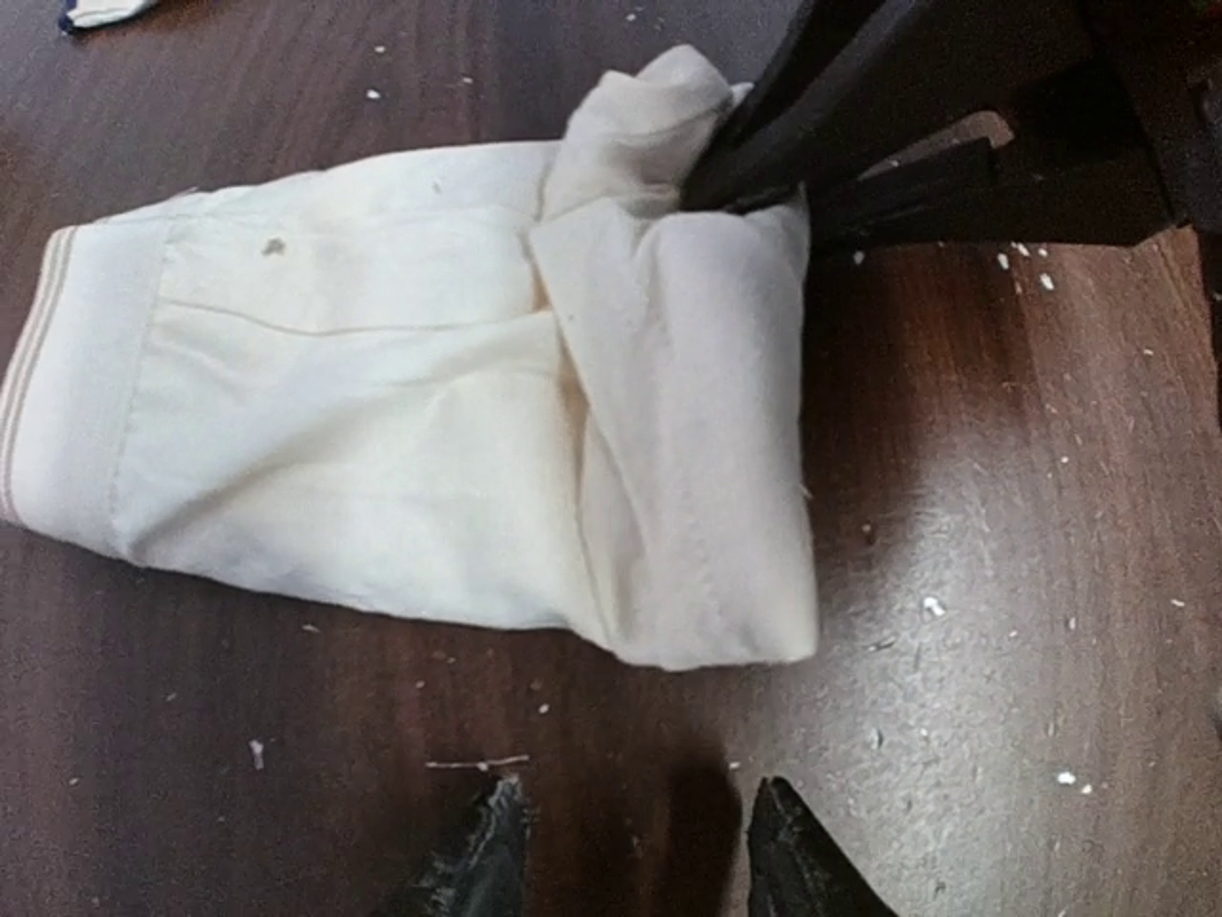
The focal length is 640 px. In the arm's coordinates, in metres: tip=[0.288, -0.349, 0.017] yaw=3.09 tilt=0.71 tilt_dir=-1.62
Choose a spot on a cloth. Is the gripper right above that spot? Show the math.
Cloth: pixel (464, 383)
Going straight down, the gripper lands at: (634, 799)
Error right in the image ≈ -0.029 m
Error up in the image ≈ 0.068 m
Image right, in the arm's axes = (cos(yaw), sin(yaw)) = (cos(3.09), sin(3.09)) = (-0.999, 0.052)
Image up, in the arm's axes = (-sin(yaw), cos(yaw)) = (-0.052, -0.999)
Move = error right * image right + error up * image up = -0.029 * (-0.999, 0.052) + 0.068 * (-0.052, -0.999) = (0.025, -0.069) m
Goal = tip + move = (0.288, -0.349) + (0.025, -0.069) = (0.313, -0.418) m
Length of the move = sqrt(0.025^2 + (-0.069)^2) = 0.073 m
Lined up (within 0.02 m)? 0.073 >= 0.02, so no
